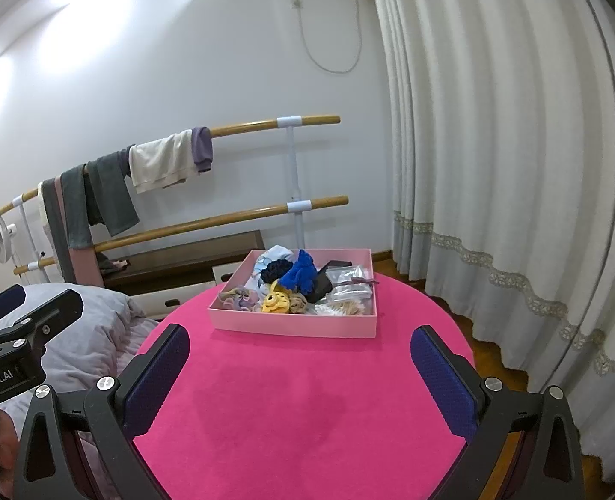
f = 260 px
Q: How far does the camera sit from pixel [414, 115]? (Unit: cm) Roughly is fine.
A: The depth is 125 centimeters.
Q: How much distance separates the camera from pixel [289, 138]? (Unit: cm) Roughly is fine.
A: Roughly 131 centimeters.
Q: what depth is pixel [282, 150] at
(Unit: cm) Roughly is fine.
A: Looks like 157 centimeters.
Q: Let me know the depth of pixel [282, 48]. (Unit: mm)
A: Around 1277 millimeters.
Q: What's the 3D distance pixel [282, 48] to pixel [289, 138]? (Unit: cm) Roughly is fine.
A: Just about 65 centimeters.
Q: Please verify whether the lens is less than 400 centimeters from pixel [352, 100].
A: Yep.
